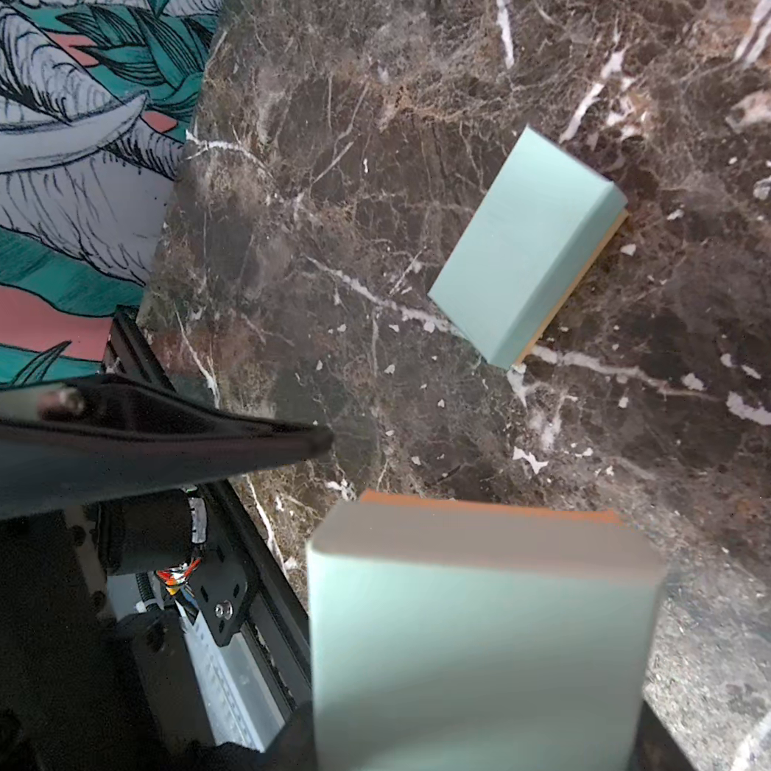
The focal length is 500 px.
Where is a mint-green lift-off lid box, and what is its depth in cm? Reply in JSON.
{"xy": [551, 212], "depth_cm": 20.0}
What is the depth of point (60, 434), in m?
0.095
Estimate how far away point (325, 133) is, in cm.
34.6
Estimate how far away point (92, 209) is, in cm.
52.4
